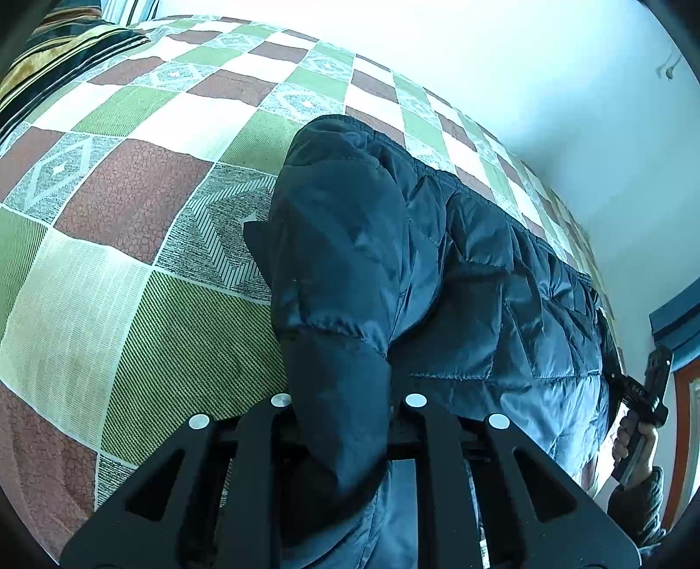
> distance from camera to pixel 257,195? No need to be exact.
It's 18 centimeters away.
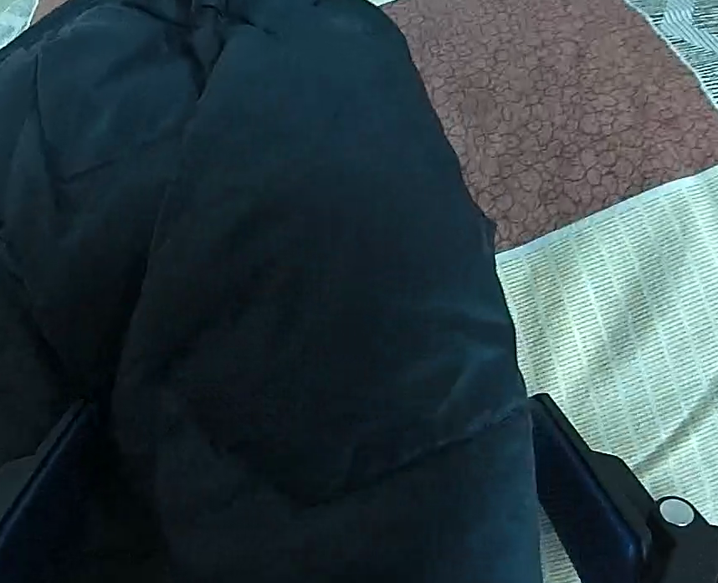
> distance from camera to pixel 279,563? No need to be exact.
It's 8 centimeters away.
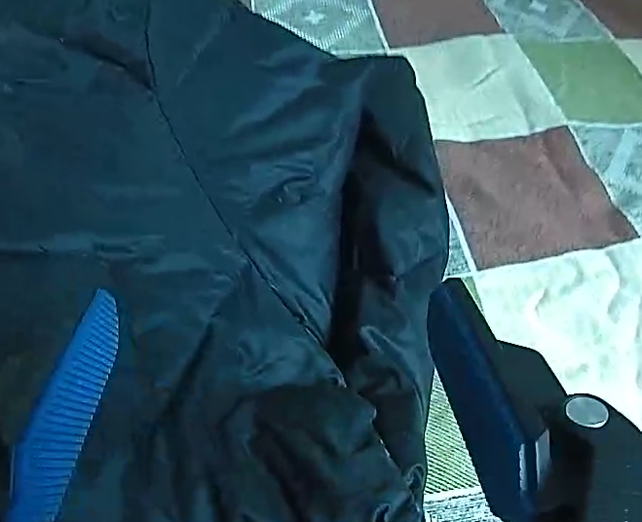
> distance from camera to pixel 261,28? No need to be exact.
It's 27 centimeters away.
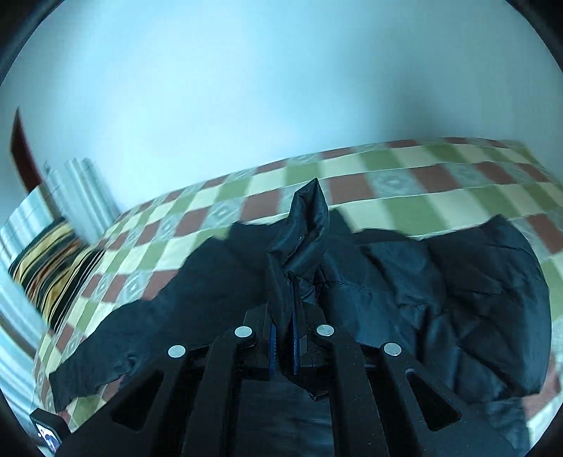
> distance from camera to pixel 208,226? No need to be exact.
It's 46 centimeters away.
